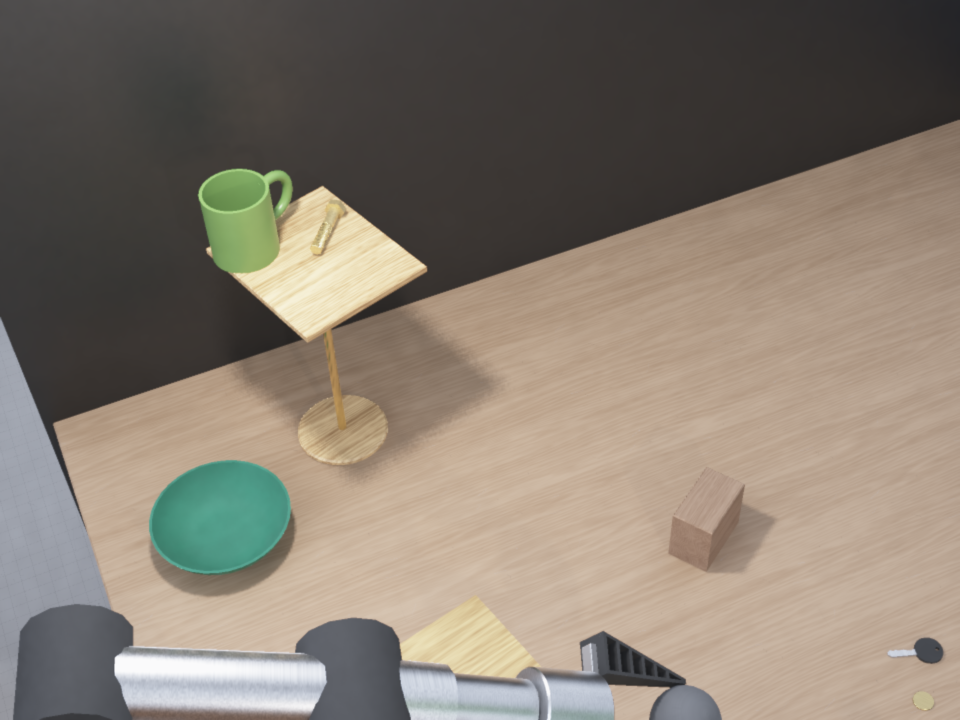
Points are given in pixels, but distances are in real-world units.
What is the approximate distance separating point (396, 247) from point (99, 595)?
1.43m

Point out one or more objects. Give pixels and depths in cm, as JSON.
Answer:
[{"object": "bowl", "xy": [220, 517], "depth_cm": 145.7}, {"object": "mug", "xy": [247, 228], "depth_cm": 129.8}]

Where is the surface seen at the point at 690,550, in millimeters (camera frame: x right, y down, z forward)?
(215, 195, 1383)

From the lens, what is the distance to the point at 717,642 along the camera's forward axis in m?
1.33

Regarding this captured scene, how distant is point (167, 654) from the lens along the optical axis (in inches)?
36.51

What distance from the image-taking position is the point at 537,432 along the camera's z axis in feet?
5.03

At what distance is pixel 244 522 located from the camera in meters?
1.45

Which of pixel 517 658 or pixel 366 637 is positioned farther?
pixel 517 658

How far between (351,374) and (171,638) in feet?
1.29

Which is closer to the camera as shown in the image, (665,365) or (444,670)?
(444,670)

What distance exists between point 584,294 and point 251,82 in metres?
0.52

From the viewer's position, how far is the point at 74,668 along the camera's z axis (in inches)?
35.00

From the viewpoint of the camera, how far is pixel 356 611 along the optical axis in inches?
54.08

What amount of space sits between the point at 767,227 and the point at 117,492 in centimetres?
87.9

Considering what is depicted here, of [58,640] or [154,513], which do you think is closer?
[58,640]

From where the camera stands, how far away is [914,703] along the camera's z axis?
128.0cm

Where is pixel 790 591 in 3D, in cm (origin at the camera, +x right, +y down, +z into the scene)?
(31.5, 23.5, 137.3)

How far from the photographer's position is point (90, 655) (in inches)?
35.44
